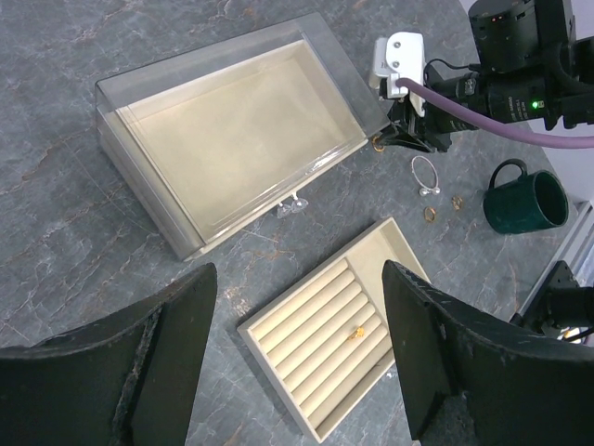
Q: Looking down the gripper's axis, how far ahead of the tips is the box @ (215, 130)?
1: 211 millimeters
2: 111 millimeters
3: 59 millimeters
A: 1
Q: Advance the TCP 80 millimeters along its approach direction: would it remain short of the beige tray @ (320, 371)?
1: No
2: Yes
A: 1
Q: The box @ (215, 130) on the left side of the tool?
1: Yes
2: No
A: 1
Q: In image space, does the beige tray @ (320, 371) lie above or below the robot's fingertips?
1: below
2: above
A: 1
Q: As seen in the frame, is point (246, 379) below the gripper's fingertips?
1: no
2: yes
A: 2
